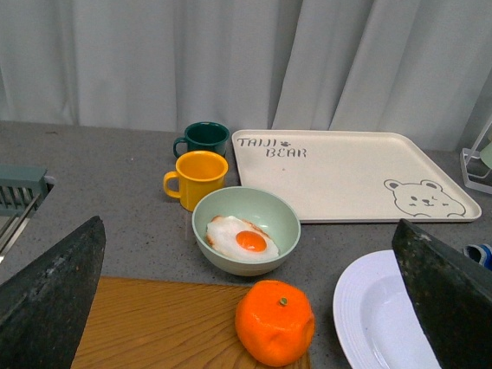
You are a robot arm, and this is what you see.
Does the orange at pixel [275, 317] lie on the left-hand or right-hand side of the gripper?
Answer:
right
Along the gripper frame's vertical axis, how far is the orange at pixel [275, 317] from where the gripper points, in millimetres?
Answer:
down: 206 mm
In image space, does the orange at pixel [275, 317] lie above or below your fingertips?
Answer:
below
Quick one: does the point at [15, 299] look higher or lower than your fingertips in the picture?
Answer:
lower
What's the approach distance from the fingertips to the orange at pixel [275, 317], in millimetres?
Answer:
121 mm
